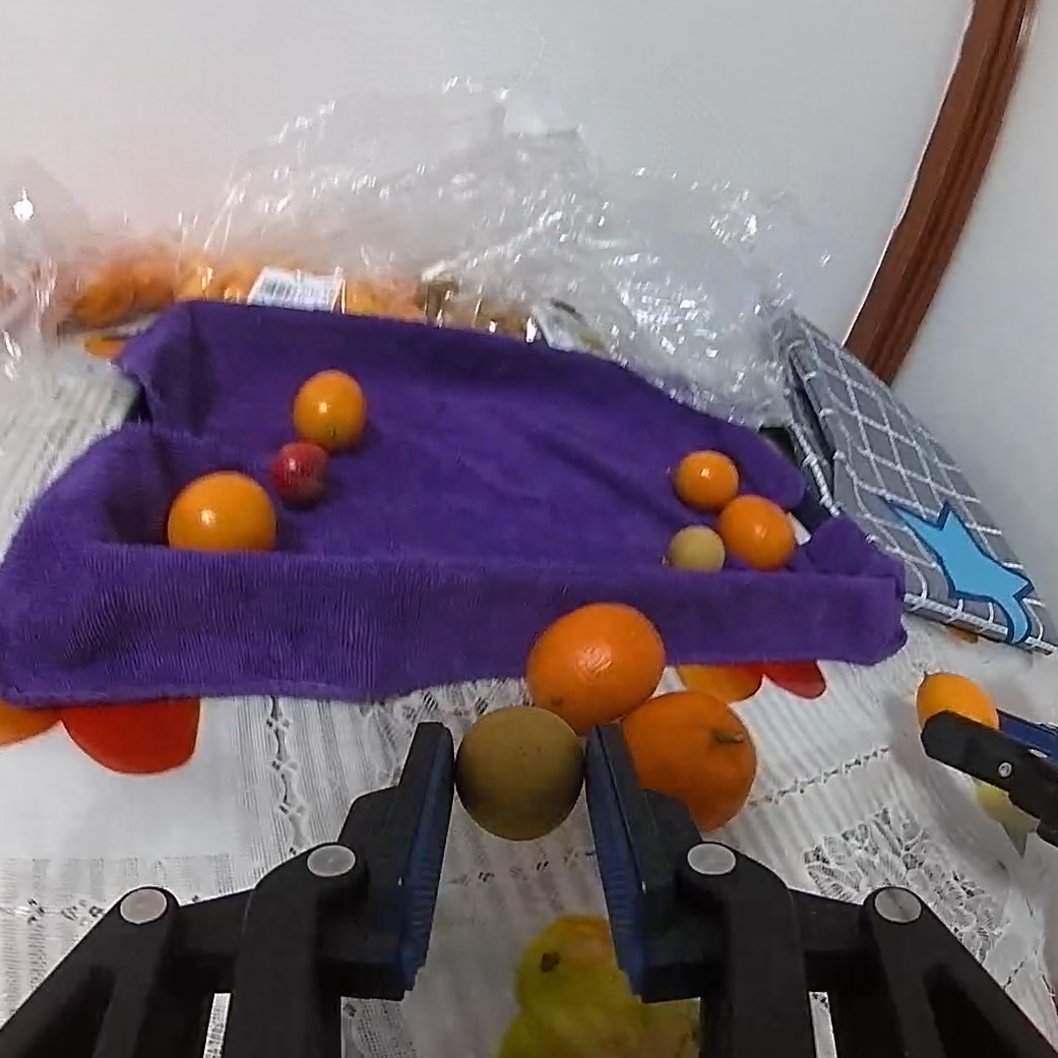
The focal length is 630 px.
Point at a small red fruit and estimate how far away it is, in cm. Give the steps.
Location: (300, 473)
Edges: (291, 505), (302, 441)
Size in pixels = √((302 − 291)² + (505 − 441)²) = 65 px
Actual size ≈ 2.3 cm
Distance = focal length × actual size / size in pixels = 630 × 2.3 / 65 = 22.3 cm
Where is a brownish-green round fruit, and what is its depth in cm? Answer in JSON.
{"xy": [520, 772], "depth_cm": 11.3}
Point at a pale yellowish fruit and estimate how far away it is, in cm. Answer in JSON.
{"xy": [696, 549], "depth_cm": 25.6}
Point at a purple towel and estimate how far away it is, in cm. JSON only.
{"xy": [447, 529], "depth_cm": 24.1}
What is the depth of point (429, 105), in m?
0.319
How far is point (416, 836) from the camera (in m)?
0.086
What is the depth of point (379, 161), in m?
0.355
